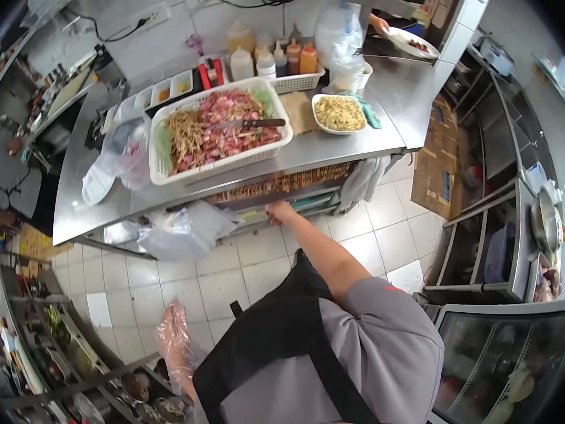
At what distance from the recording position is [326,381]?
165 mm

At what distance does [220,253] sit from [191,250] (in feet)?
1.806

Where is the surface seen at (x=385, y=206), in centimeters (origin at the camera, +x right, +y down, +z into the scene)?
(69.1, -3.8, 133.8)

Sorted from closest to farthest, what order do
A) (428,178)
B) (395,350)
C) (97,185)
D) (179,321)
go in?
(395,350)
(179,321)
(97,185)
(428,178)

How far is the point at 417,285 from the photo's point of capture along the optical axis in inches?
45.10

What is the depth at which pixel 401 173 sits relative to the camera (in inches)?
52.93

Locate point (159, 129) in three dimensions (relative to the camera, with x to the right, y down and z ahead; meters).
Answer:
(-0.309, -0.212, 0.458)

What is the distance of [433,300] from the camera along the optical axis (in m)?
1.016

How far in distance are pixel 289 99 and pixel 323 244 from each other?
17.69 inches

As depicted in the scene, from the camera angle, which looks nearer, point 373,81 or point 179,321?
point 179,321

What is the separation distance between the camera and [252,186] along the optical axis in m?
0.627

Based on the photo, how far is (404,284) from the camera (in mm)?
1177

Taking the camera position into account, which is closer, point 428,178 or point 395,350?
point 395,350

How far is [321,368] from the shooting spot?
0.182 m

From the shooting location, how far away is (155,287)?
1.224m

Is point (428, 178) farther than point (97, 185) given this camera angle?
Yes

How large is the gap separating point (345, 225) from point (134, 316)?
1615 mm

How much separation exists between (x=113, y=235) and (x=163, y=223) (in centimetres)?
46.3

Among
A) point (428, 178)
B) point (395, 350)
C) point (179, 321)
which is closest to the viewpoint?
point (395, 350)

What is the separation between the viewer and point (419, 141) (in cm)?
57.7

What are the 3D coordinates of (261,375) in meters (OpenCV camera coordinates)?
(-0.023, 0.200, 0.210)

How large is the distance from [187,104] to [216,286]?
104.4cm

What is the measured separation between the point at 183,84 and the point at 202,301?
1.174m
